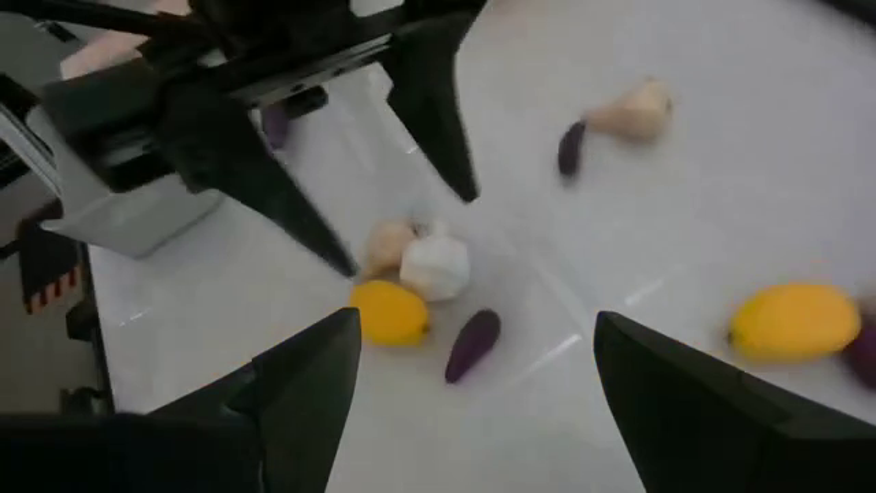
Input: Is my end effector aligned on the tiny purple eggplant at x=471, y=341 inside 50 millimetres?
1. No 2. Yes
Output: 1
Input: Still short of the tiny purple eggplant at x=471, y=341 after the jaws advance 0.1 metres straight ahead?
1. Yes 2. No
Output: 1
